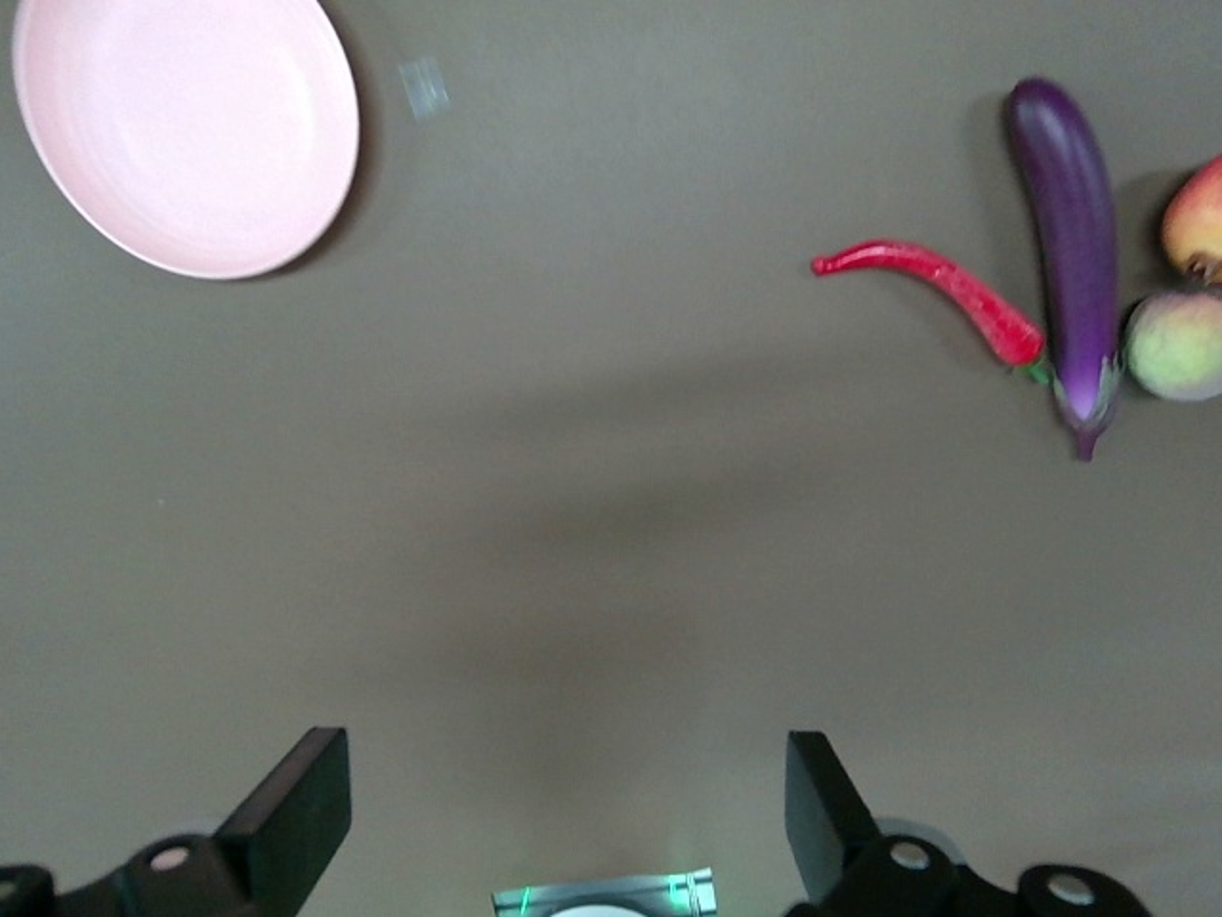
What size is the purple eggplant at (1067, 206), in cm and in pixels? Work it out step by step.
Physical size ≈ 22.4 cm
Edges: (1045, 78), (1107, 426)
Apparent size = sqrt((1107 - 1045)^2 + (426 - 78)^2) = 353 px
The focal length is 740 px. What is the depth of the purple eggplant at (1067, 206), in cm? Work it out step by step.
Distance = focal length * physical size / apparent size = 740 * 22.4 / 353 = 47.0 cm
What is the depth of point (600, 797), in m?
0.616
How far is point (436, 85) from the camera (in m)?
0.453
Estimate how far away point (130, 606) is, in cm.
56.5
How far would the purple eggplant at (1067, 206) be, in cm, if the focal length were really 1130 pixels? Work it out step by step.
Distance = focal length * physical size / apparent size = 1130 * 22.4 / 353 = 71.7 cm
